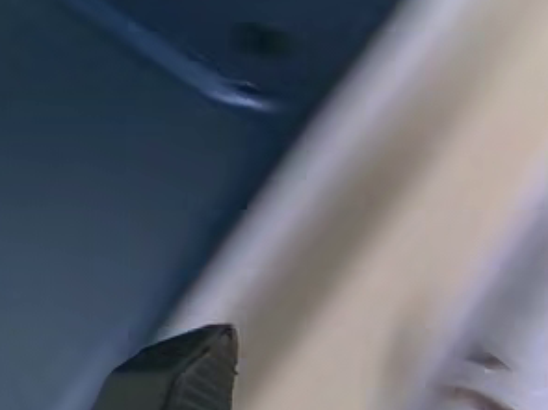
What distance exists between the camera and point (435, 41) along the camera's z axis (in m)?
0.144

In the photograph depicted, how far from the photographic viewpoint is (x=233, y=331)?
0.100m

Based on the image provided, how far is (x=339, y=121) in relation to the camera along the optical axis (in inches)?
5.65

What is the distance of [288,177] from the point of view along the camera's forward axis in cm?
14.2

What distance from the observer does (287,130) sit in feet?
0.474

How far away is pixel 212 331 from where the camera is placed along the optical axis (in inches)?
3.79

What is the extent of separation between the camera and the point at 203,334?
0.096m

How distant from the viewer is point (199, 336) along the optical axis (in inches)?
3.72

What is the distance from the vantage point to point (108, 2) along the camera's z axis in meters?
0.160
